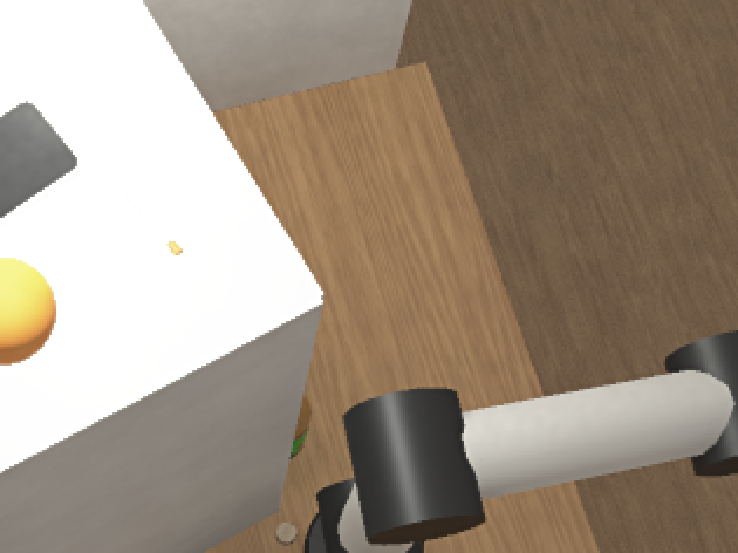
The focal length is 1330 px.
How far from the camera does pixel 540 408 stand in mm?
1146

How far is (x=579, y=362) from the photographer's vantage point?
8.582 feet

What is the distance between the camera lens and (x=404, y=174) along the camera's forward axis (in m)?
1.67

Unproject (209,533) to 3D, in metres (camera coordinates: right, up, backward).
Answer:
(-0.167, -0.271, -1.383)

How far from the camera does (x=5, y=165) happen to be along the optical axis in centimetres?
89.3

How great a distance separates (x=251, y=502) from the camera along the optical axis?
1.36m

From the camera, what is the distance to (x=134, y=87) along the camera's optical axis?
935 millimetres

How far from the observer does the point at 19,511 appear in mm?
924

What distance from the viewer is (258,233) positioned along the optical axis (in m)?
0.90

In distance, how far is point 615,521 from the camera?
2.50 m
